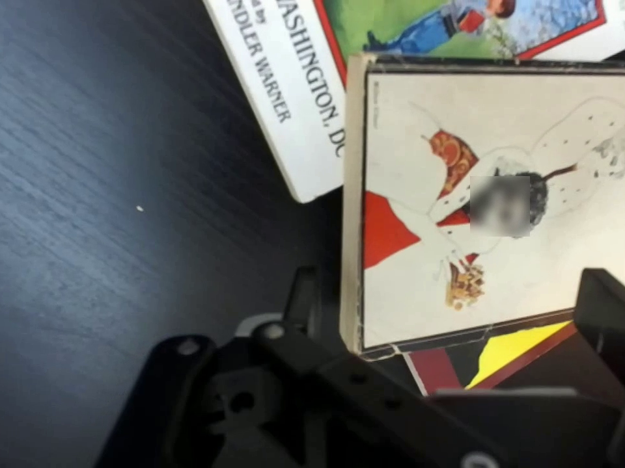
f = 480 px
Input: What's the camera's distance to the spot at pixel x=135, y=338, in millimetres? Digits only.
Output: 183
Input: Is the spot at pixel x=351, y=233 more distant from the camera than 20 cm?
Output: no
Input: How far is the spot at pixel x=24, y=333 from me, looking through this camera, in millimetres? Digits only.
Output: 172
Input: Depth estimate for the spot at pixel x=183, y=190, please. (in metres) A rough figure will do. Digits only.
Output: 0.17
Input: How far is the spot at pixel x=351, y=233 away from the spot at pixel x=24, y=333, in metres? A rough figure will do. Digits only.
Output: 0.12
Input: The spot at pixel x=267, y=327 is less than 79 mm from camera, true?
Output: no
